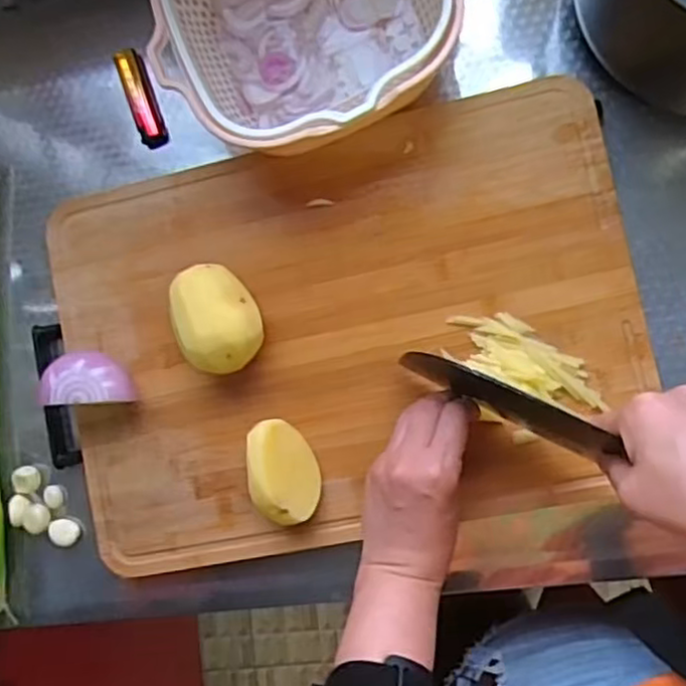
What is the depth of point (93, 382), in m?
0.530
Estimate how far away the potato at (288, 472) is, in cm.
52.4
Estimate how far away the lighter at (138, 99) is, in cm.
59.1
